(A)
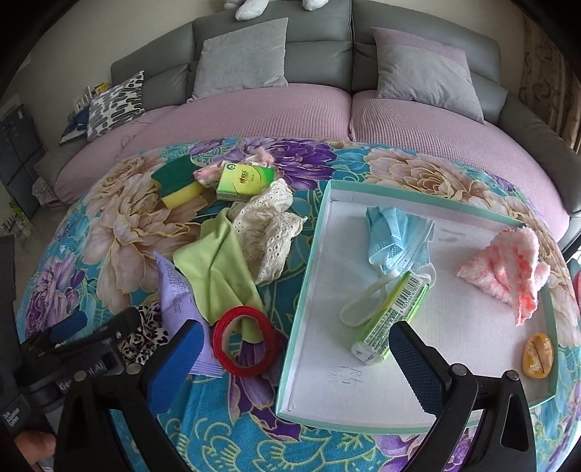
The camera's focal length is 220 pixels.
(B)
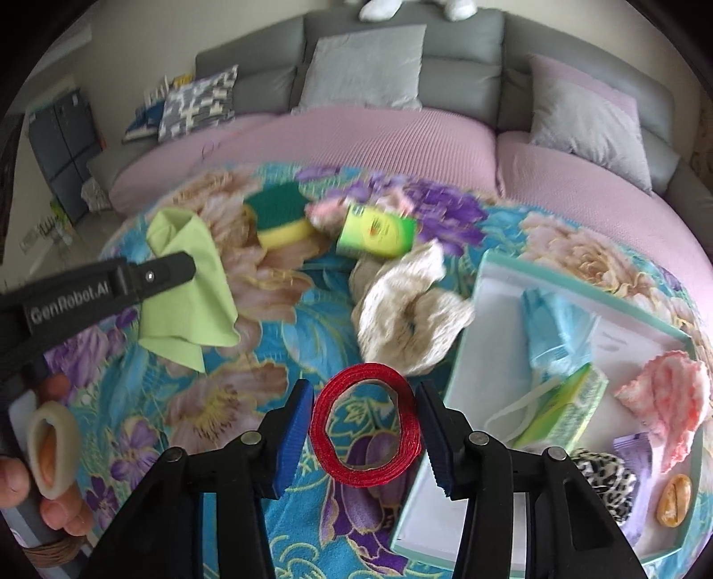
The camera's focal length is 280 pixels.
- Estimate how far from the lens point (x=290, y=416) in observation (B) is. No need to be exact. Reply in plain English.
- Relative to the camera, point (x=290, y=416) in observation (B) sits at a depth of 9cm.
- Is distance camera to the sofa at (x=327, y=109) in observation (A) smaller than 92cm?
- Yes
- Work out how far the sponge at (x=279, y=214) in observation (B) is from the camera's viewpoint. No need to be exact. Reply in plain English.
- From where the picture was taken, the sponge at (x=279, y=214) in observation (B) is about 27cm away.
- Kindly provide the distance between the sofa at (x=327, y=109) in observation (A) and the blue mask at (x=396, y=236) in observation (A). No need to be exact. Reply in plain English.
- From the sofa at (x=327, y=109) in observation (A) to the blue mask at (x=396, y=236) in observation (A) it is 48cm.
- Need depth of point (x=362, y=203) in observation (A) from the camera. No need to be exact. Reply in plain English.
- The distance from the camera to point (x=362, y=203) in observation (A) is 24cm.
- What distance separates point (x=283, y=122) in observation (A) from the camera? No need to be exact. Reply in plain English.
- From the lens, point (x=283, y=122) in observation (A) is about 42cm away.
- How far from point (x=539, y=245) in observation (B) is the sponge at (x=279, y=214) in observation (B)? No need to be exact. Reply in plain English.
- The estimated distance from point (x=539, y=245) in observation (B) to the sponge at (x=279, y=214) in observation (B) is 29cm.
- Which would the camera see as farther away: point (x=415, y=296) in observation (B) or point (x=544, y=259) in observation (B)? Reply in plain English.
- Comparing how far point (x=415, y=296) in observation (B) and point (x=544, y=259) in observation (B) are from the camera, the farther is point (x=544, y=259) in observation (B).
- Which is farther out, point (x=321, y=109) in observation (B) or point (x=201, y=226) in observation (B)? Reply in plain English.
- Out of point (x=321, y=109) in observation (B) and point (x=201, y=226) in observation (B), the one further from the camera is point (x=321, y=109) in observation (B).
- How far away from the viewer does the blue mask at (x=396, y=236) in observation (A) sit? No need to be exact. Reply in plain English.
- The blue mask at (x=396, y=236) in observation (A) sits 16cm from the camera.
